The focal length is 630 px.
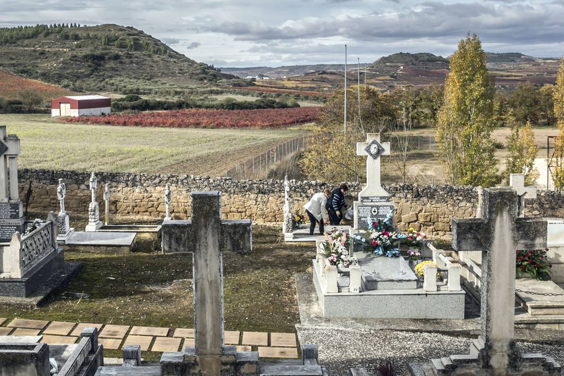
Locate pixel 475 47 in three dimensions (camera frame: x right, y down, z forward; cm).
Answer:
(712, -522, 2368)

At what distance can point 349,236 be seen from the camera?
13288 millimetres

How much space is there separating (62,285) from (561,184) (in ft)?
53.6

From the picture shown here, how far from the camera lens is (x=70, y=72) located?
72.4m

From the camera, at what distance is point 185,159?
103 ft

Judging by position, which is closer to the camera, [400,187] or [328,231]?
[328,231]

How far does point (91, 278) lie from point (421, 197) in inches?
358

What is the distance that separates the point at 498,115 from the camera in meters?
25.1

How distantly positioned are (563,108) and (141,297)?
16.7 m

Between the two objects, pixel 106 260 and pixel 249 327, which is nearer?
pixel 249 327

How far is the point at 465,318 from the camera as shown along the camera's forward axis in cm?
1160

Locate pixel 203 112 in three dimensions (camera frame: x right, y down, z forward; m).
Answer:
(-6.50, -6.28, 51.94)

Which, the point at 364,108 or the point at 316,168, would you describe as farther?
the point at 364,108

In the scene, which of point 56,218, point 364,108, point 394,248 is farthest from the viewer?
point 364,108

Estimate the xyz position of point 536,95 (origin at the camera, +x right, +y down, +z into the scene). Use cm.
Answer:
(2338, -863, 6011)

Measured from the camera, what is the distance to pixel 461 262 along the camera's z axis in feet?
46.9

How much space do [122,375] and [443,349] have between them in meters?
5.68

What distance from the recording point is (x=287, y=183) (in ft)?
57.7

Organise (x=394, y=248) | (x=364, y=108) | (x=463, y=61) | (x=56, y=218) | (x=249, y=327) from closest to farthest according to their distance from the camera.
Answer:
(x=249, y=327)
(x=394, y=248)
(x=56, y=218)
(x=463, y=61)
(x=364, y=108)

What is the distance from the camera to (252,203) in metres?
18.2

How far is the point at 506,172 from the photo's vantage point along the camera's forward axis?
21.8 m

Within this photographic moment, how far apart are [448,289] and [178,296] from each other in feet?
16.0

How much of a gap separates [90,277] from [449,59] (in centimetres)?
1735
